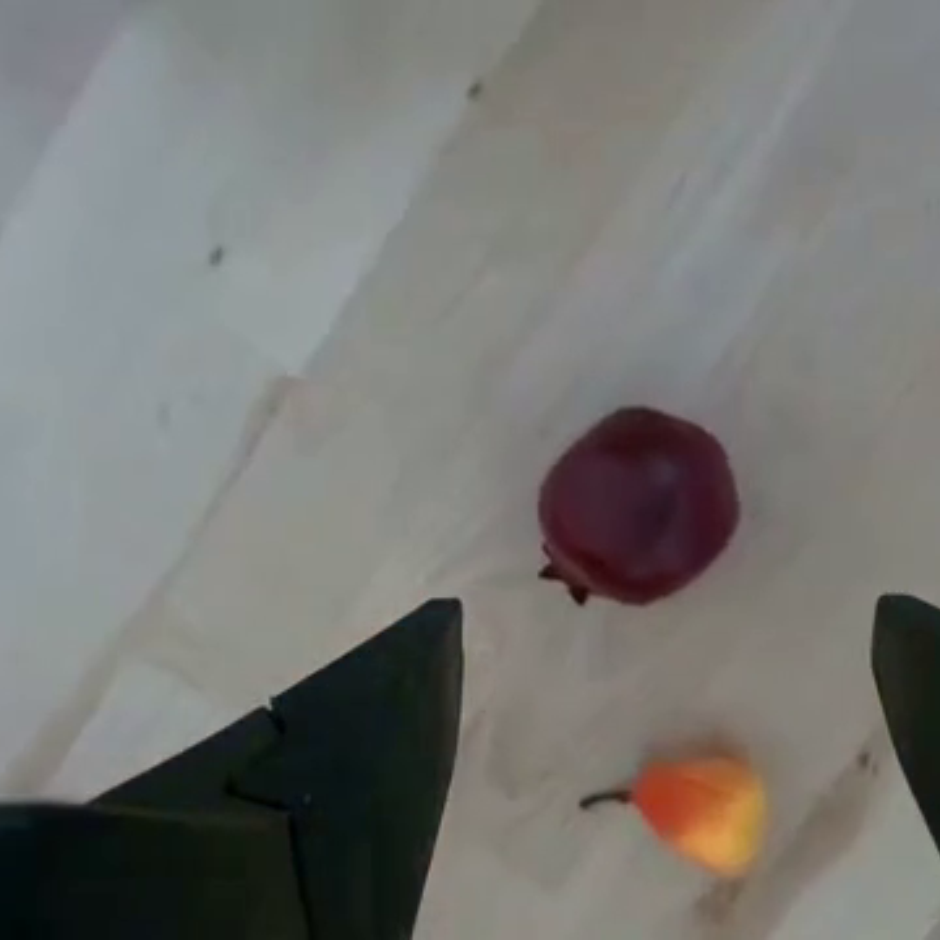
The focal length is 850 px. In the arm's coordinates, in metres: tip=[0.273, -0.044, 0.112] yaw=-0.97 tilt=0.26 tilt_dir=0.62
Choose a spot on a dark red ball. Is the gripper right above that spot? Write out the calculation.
Dark red ball: pixel (635, 502)
Spot straight below the gripper: (633, 526)
Offset right in the picture ≈ 0.000 m
Offset up in the picture ≈ 0.006 m
Picture right, in the arm's axes = (cos(yaw), sin(yaw)) = (cos(-0.97), sin(-0.97)) = (0.565, -0.825)
Picture up, in the arm's axes = (-sin(yaw), cos(yaw)) = (0.825, 0.565)
Move = offset right · picture right + offset up · picture up = 0.000 · (0.565, -0.825) + 0.006 · (0.825, 0.565) = (0.005, 0.003) m
Goal = tip + move = (0.273, -0.044) + (0.005, 0.003) = (0.278, -0.041) m
Distance to move = √(0.005² + 0.003²) = 0.006 m
Lined up (within 0.02 m)? 0.006 < 0.02, so yes
